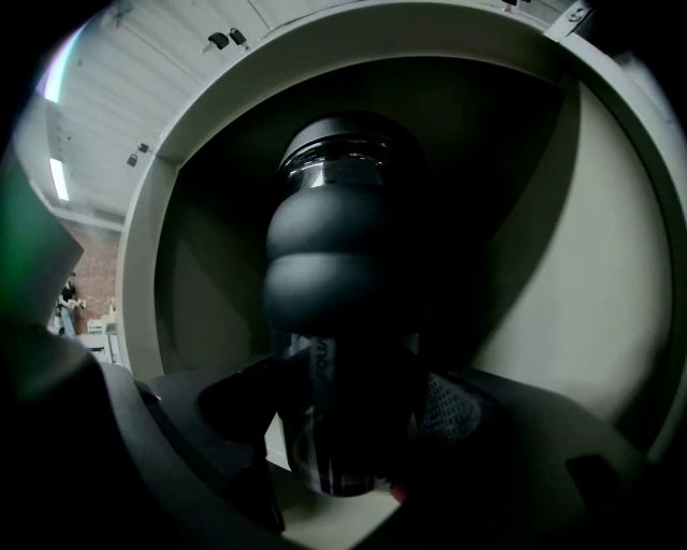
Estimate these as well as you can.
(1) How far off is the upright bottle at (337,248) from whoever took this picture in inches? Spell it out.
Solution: Three inches
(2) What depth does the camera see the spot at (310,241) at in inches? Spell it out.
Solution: Three inches
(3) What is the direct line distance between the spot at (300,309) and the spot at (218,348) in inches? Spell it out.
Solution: Five inches
